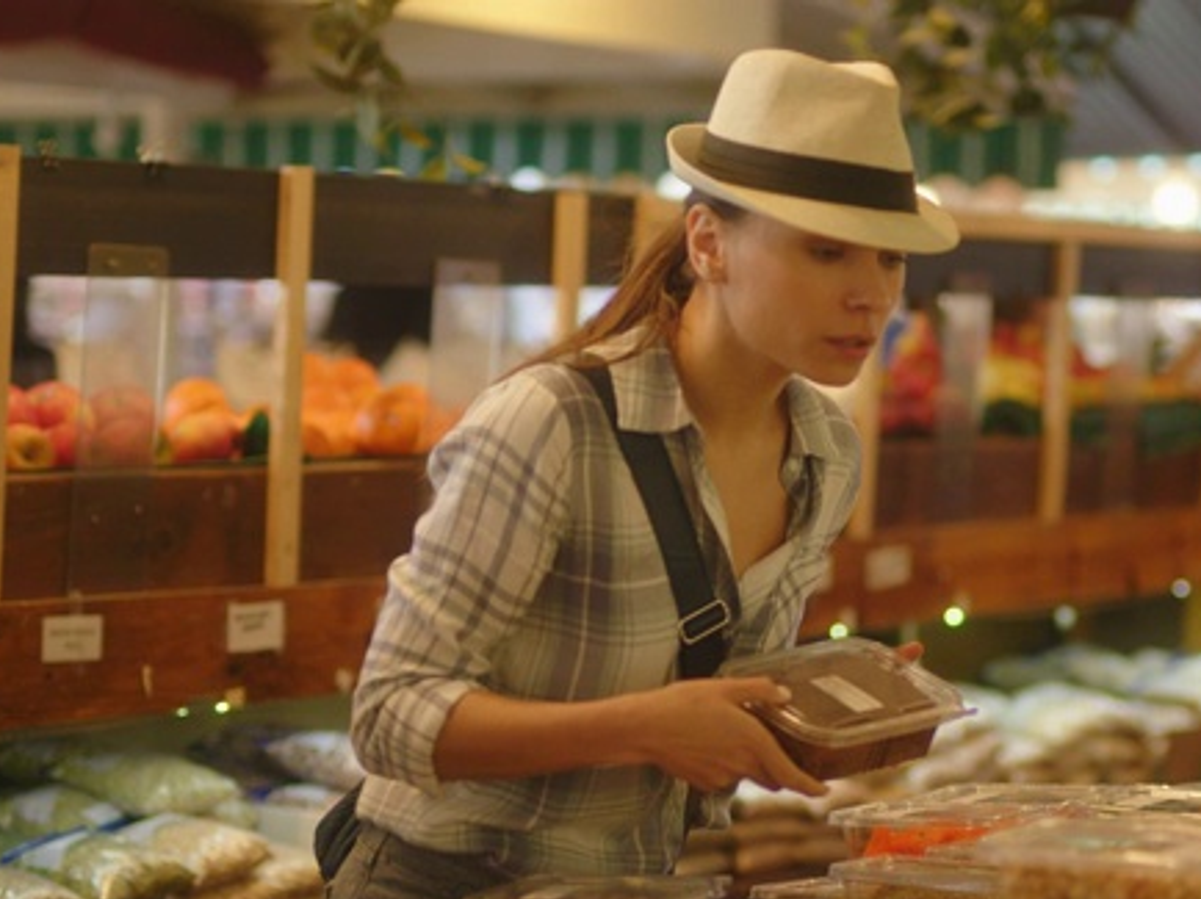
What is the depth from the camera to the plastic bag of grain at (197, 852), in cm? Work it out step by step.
Opposite edges: (117, 830), (254, 868)
Physical span parallel to the image plane: about 22.7 cm
Span in the image = sqrt((254 - 117)^2 + (868 - 830)^2) = 142 px
Focal length: about 2570 px
Depth = focal length * physical span / span in the image = 2570 * 22.7 / 142 = 410.8 cm
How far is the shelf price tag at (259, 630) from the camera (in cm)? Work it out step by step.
Opposite edges: (225, 627), (285, 627)
Physical span parallel to the image plane: about 9.9 cm
Span in the image = 285 - 225 = 60 px
Depth = focal length * physical span / span in the image = 2570 * 9.9 / 60 = 424.1 cm
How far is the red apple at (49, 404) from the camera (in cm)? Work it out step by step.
Opposite edges: (26, 402), (80, 402)
Physical span parallel to the image plane: about 8.5 cm
Span in the image = 80 - 26 = 54 px
Depth = focal length * physical span / span in the image = 2570 * 8.5 / 54 = 404.5 cm
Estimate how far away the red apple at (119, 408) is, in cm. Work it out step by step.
Opposite edges: (83, 402), (155, 405)
Physical span parallel to the image plane: about 11.3 cm
Span in the image = sqrt((155 - 83)^2 + (405 - 402)^2) = 72 px
Depth = focal length * physical span / span in the image = 2570 * 11.3 / 72 = 403.3 cm
